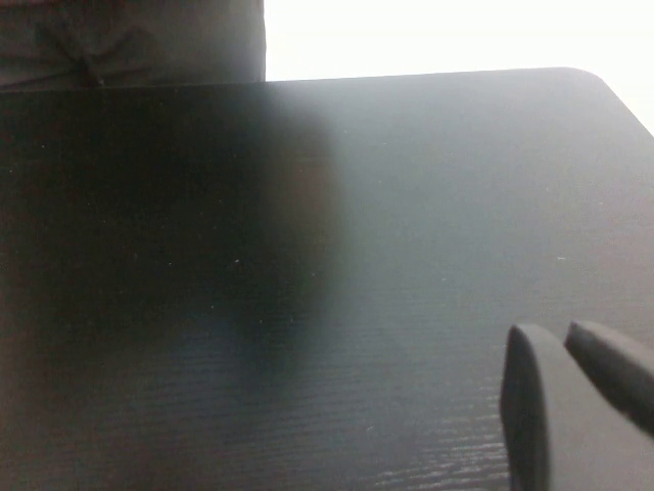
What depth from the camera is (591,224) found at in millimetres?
348

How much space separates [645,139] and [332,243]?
0.244 metres

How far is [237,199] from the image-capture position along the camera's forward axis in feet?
1.145

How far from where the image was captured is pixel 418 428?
24.6 cm

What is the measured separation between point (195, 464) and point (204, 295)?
8.7 cm

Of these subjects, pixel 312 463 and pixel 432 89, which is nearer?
pixel 312 463

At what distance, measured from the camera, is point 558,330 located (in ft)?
0.941

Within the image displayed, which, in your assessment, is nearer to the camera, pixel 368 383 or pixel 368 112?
pixel 368 383

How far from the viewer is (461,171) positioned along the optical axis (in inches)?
15.00

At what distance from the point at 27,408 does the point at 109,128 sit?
0.209 meters

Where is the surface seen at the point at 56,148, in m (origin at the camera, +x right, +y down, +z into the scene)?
(-0.159, -0.063, 0.378)

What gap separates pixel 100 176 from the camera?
1.178ft

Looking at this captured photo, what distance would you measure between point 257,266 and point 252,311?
0.030 meters

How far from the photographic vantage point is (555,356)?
99mm

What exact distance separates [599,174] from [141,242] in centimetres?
27.8

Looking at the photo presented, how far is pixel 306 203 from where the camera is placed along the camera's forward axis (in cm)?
35.0

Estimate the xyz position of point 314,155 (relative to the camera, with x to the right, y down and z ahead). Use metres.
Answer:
(-0.003, -0.061, 0.386)

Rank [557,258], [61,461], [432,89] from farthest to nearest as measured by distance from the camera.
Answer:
1. [432,89]
2. [557,258]
3. [61,461]

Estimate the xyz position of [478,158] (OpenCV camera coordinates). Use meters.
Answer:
(0.102, -0.060, 0.393)

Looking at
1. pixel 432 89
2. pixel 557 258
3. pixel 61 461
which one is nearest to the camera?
pixel 61 461

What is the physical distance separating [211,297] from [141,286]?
0.034 metres

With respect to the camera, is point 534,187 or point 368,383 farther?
point 534,187

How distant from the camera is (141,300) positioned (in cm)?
28.9
